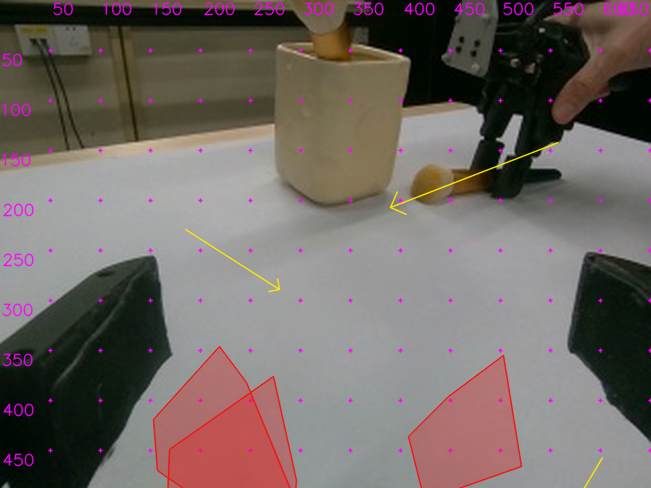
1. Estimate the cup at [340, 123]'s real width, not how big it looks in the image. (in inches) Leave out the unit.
3.8
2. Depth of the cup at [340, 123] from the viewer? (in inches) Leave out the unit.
12.3
